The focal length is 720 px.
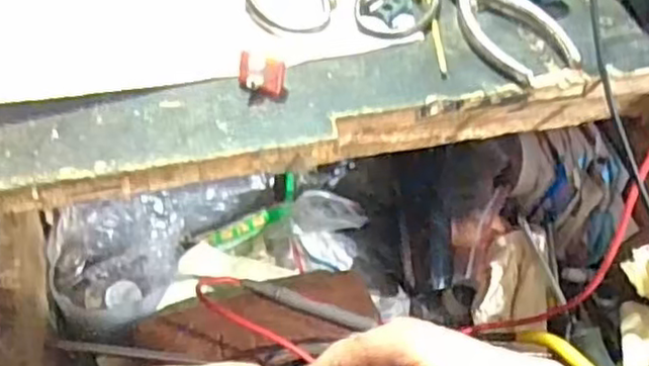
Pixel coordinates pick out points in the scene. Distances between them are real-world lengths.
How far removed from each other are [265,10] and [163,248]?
0.16 meters

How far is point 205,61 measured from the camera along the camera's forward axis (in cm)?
37.7

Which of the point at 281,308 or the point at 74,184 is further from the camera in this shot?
the point at 281,308

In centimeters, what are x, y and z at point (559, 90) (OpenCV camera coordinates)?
(12.2, -4.8, 37.4)

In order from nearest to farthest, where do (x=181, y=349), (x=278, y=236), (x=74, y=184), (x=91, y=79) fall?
1. (x=74, y=184)
2. (x=91, y=79)
3. (x=181, y=349)
4. (x=278, y=236)

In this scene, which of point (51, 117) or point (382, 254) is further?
point (382, 254)

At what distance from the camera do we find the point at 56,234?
46.3cm

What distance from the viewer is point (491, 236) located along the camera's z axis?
1.567ft

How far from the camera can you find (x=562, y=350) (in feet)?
1.39

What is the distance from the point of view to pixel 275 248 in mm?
484

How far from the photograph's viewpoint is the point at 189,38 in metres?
0.39

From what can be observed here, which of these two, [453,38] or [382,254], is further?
[382,254]

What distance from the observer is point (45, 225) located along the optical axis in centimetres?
46.0

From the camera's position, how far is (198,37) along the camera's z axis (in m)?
0.39

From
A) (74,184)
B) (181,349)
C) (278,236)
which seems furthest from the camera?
(278,236)

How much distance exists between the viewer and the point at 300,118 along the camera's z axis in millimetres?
349

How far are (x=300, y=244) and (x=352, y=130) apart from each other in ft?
0.46

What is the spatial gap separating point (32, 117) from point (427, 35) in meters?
0.21

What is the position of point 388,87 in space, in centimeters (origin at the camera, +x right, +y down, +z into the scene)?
(3.3, -4.9, 36.9)

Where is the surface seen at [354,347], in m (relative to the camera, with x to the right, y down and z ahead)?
(0.010, 0.057, 0.251)

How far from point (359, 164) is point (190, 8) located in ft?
0.58

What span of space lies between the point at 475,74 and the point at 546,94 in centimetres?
3.8

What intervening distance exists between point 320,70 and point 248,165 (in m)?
0.07
